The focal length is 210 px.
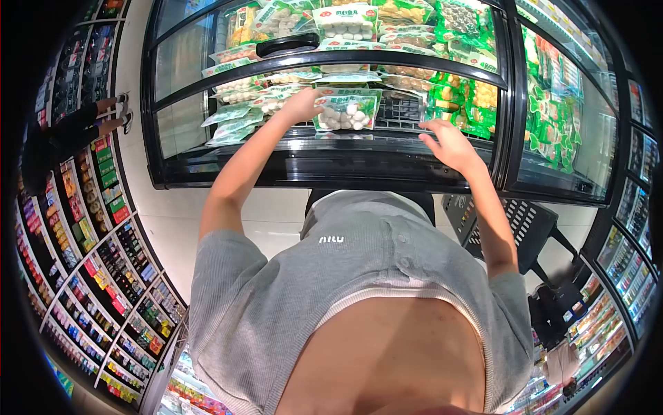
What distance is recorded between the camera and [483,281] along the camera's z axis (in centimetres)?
19.0

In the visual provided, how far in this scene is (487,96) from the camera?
1.639 ft

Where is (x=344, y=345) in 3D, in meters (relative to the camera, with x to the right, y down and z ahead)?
(0.003, 0.098, 0.141)

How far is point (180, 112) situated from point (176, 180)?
2.596 feet

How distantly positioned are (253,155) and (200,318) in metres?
0.261

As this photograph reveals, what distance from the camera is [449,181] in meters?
0.392

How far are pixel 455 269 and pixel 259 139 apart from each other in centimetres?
35.0

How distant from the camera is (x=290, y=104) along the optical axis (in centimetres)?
37.1

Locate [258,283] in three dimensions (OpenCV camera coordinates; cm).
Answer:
(-7.6, 6.3, 18.0)

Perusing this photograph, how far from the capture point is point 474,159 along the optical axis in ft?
0.986

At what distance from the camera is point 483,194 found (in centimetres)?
29.9

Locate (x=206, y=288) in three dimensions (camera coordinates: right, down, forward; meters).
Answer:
(-0.134, 0.072, 0.172)

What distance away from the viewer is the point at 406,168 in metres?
0.390

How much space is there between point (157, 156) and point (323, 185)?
1.626 feet

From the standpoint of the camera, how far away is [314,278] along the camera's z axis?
0.604 ft

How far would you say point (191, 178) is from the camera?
4.367 feet
